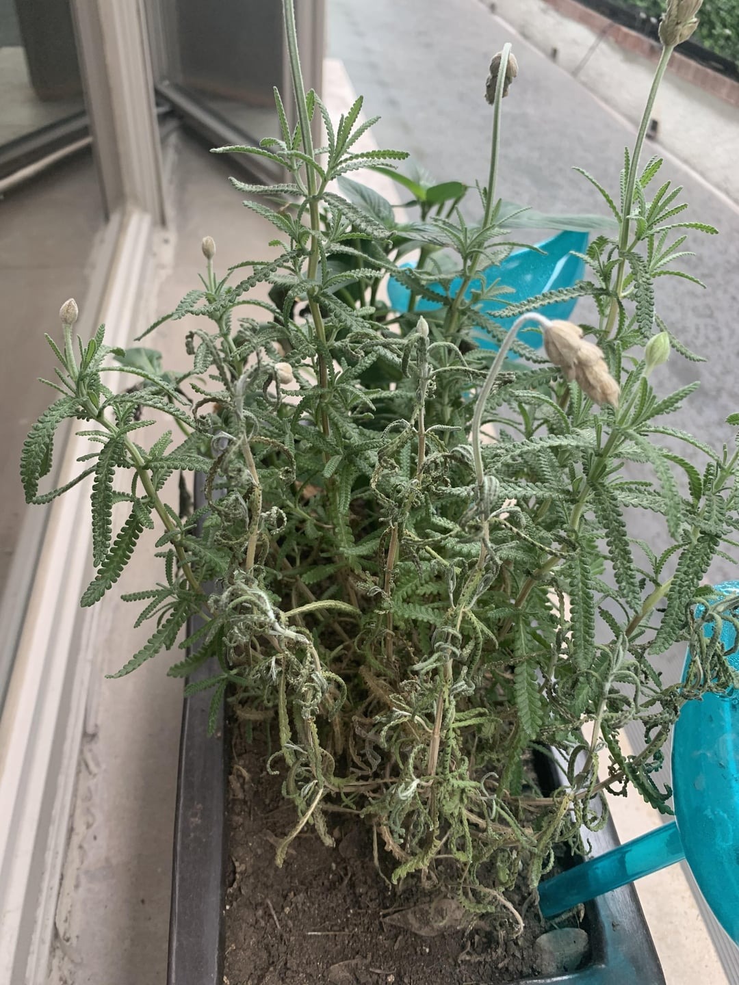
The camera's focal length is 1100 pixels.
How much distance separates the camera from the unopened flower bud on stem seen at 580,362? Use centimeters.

approximately 29.5 cm

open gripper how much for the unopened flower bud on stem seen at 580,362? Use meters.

approximately 0.011 m

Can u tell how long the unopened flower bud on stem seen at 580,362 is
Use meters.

approximately 0.029 m

